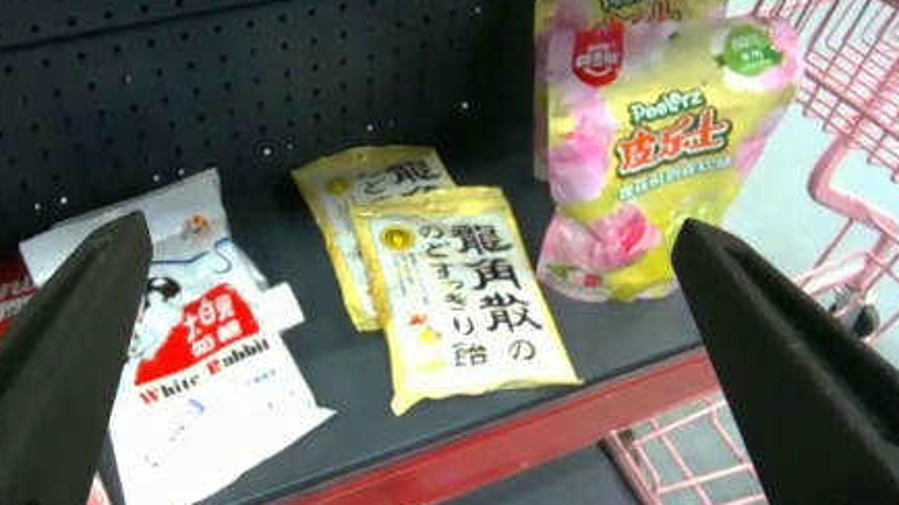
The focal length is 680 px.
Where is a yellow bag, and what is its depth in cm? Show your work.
Location: (471, 290)
Opposite edges: (380, 311), (532, 279)
Apparent size = √((532 - 380)² + (311 - 279)²) = 155 px
Real size ≈ 11.9 cm
Distance from the camera = focal length · real size / apparent size = 680 · 11.9 / 155 = 52.2 cm
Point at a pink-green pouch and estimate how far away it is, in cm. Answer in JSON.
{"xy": [647, 114], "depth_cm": 43.7}
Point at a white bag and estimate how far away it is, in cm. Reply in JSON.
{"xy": [191, 352], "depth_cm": 43.6}
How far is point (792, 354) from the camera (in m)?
0.093
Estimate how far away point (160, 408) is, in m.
0.418
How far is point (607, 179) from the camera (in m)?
0.454
